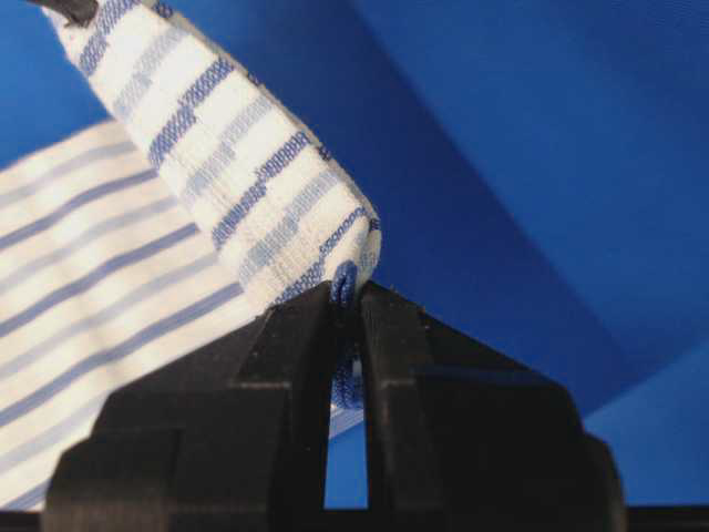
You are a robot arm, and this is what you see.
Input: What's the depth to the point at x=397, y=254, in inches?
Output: It's roughly 10 inches from the lens.
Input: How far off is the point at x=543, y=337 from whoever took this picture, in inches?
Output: I'd estimate 9 inches.
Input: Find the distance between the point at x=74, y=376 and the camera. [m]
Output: Approximately 0.23 metres.
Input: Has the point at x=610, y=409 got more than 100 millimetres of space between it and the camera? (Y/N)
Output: Y
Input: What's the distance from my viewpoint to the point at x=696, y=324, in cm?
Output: Somewhere near 23 centimetres.
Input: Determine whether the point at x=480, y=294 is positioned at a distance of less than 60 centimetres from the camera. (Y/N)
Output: Y
